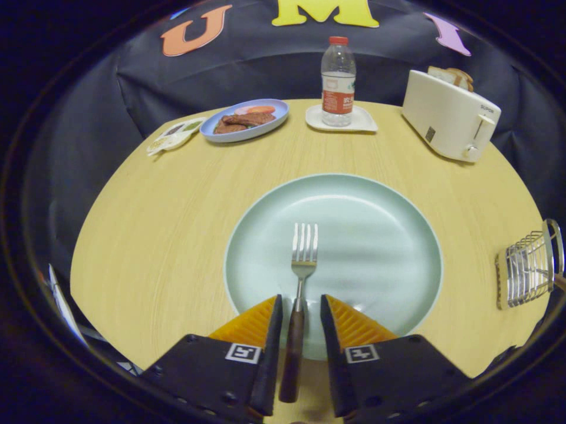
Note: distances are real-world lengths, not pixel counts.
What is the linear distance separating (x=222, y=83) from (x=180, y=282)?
0.705m

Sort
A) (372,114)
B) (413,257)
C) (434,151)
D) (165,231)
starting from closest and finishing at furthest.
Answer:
(413,257) < (165,231) < (434,151) < (372,114)

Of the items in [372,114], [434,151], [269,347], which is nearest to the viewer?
[269,347]

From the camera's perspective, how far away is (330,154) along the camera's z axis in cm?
28.0

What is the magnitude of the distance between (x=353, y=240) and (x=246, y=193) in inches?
5.82

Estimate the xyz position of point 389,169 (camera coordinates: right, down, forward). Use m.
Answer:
(0.157, -0.075, 0.246)

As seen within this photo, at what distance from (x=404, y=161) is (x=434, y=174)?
0.058 metres

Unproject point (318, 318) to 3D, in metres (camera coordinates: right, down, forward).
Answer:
(0.027, 0.104, 0.135)

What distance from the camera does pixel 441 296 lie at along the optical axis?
12.1 centimetres

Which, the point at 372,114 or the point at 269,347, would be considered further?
the point at 372,114

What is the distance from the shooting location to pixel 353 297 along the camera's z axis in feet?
0.463

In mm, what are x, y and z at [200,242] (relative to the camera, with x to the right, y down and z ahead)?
(-98, 40, 206)

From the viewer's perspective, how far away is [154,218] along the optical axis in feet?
0.792

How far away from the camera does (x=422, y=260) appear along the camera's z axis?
0.142 metres

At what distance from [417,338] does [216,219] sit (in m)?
0.233

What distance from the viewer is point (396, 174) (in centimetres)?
23.8

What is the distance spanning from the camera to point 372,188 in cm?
19.1

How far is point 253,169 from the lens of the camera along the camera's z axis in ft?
0.899

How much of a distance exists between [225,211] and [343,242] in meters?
0.145

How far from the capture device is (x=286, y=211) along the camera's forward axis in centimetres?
20.3

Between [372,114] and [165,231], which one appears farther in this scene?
[372,114]

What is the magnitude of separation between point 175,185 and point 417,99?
1.643 ft
